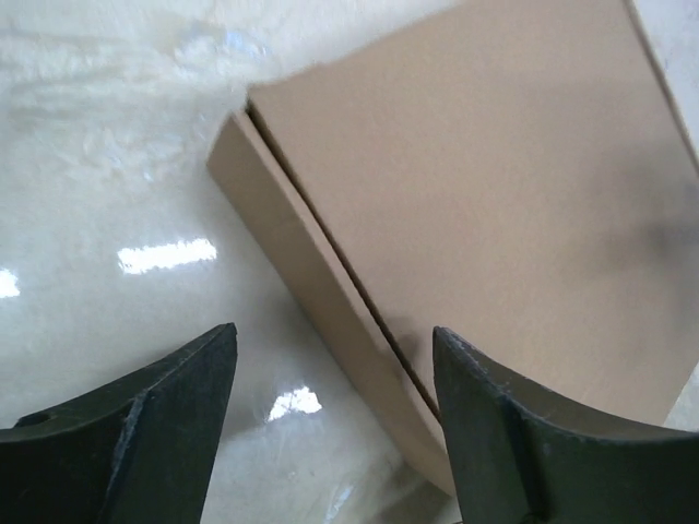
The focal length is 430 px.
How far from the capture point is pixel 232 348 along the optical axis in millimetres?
144

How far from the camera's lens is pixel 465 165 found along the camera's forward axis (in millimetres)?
181

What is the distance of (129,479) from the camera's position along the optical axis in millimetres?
78

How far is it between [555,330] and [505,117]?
101 mm

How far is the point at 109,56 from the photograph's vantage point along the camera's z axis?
0.175m

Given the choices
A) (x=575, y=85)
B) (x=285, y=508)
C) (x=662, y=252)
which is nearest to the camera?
(x=285, y=508)

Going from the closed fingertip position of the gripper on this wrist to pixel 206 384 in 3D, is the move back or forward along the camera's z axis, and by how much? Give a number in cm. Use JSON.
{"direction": "back", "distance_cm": 3.0}

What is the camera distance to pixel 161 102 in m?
0.183

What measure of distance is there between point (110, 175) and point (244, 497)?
145mm

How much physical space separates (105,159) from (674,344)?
30.5 centimetres

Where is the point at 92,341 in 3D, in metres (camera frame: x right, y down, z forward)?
(-0.101, 0.029, 0.161)

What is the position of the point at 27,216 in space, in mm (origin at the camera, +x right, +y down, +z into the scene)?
(-122, -18, 156)

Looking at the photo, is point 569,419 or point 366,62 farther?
point 366,62

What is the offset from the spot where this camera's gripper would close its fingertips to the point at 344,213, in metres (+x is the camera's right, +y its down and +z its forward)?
(0.004, -0.043, 0.002)

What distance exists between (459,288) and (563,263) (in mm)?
67

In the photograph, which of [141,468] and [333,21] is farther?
[333,21]

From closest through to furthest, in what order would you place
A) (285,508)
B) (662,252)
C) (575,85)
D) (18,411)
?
(18,411) → (285,508) → (575,85) → (662,252)

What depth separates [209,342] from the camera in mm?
123

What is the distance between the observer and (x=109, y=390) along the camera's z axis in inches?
3.50

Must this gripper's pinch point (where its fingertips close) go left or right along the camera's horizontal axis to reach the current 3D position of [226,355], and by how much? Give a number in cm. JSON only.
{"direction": "left", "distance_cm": 3.3}

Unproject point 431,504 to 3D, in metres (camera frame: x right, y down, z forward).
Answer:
(0.040, 0.128, 0.226)

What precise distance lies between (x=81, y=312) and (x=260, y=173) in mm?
88

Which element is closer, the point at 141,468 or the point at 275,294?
the point at 141,468

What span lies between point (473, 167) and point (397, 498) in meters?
0.167

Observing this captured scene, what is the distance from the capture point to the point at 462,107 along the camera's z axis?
184 mm

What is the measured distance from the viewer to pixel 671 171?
0.263 meters

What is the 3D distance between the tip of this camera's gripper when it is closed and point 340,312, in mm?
19
